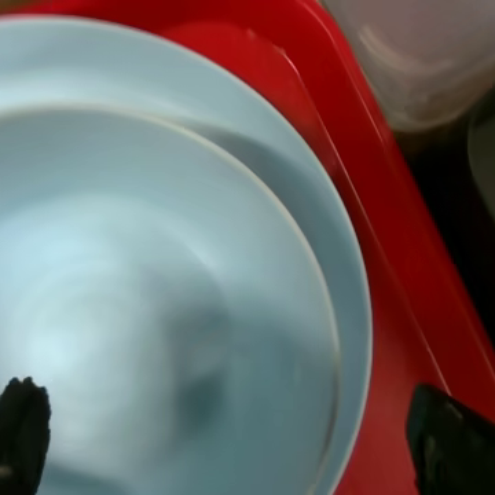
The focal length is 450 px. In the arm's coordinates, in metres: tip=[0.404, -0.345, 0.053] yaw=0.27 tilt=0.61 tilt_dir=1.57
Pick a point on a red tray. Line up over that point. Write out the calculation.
Red tray: pixel (275, 40)
Where the gripper would land: (197, 371)
Error right in the image ≈ 0.027 m
Error up in the image ≈ 0.119 m
Image right, in the arm's axes = (cos(yaw), sin(yaw)) = (cos(0.27), sin(0.27)) = (0.964, 0.267)
Image up, in the arm's axes = (-sin(yaw), cos(yaw)) = (-0.267, 0.964)
Move = error right × image right + error up × image up = 0.027 × (0.964, 0.267) + 0.119 × (-0.267, 0.964) = (-0.006, 0.122) m
New position = tip + move = (0.404, -0.345) + (-0.006, 0.122) = (0.398, -0.223) m
Length of the move = √((-0.006)² + 0.122²) = 0.122 m
Lined up before the move (within 0.02 m)? 0.122 ≥ 0.02, so no
